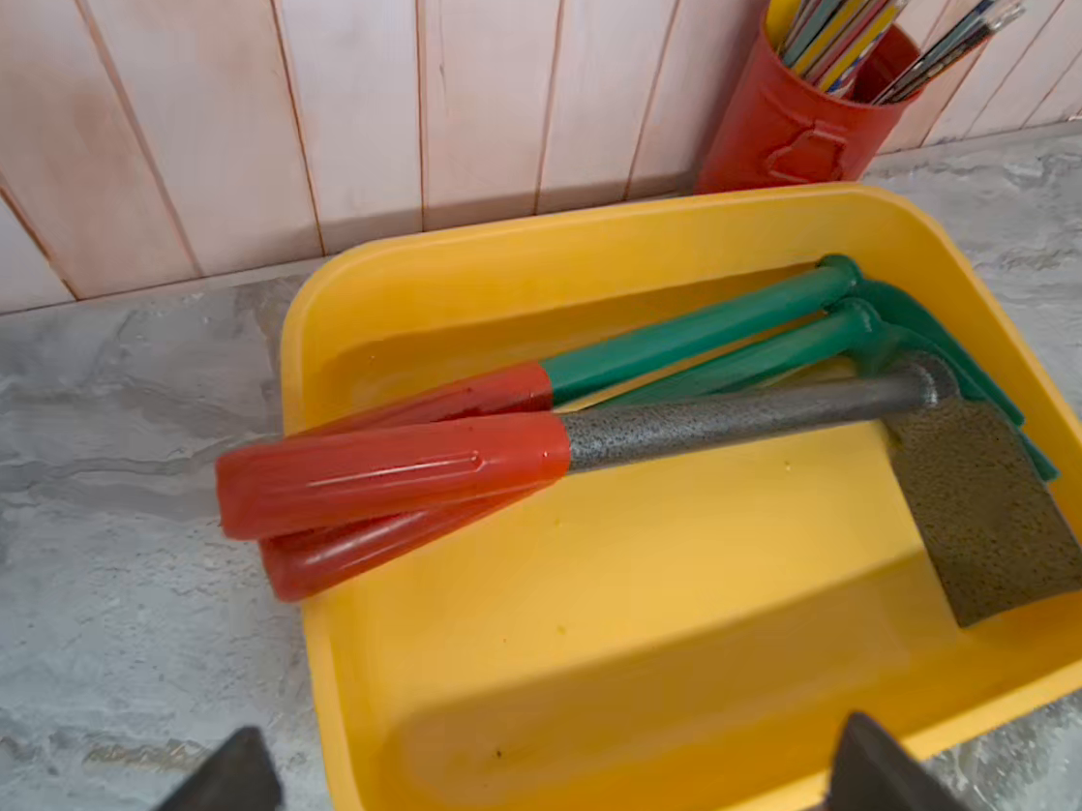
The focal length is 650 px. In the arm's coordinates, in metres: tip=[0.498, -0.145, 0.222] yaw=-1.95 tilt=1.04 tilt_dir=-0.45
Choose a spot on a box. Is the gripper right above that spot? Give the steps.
Box: at (646, 670)
Spot straight below the gripper: (491, 795)
Offset right in the image ≈ 0.067 m
Offset up in the image ≈ 0.045 m
Image right, in the arm's axes = (cos(yaw), sin(yaw)) = (cos(-1.95), sin(-1.95)) = (-0.370, -0.929)
Image up, in the arm's axes = (-sin(yaw), cos(yaw)) = (0.929, -0.370)
Move = offset right × image right + offset up × image up = 0.067 × (-0.370, -0.929) + 0.045 × (0.929, -0.370) = (0.017, -0.079) m
Goal = tip + move = (0.498, -0.145) + (0.017, -0.079) = (0.515, -0.224) m
Distance to move = √(0.017² + (-0.079)²) = 0.081 m
Lined up (within 0.02 m)? 0.081 ≥ 0.02, so no
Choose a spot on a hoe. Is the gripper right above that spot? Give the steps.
Hoe: at (725, 417)
Spot straight below the gripper: (491, 795)
Offset right in the image ≈ 0.086 m
Offset up in the image ≈ 0.122 m
Image right, in the arm's axes = (cos(yaw), sin(yaw)) = (cos(-1.95), sin(-1.95)) = (-0.370, -0.929)
Image up, in the arm's axes = (-sin(yaw), cos(yaw)) = (0.929, -0.370)
Move = offset right × image right + offset up × image up = 0.086 × (-0.370, -0.929) + 0.122 × (0.929, -0.370) = (0.082, -0.125) m
Goal = tip + move = (0.498, -0.145) + (0.082, -0.125) = (0.580, -0.270) m
Distance to move = √(0.082² + (-0.125)²) = 0.149 m
Lined up (within 0.02 m)? 0.149 ≥ 0.02, so no
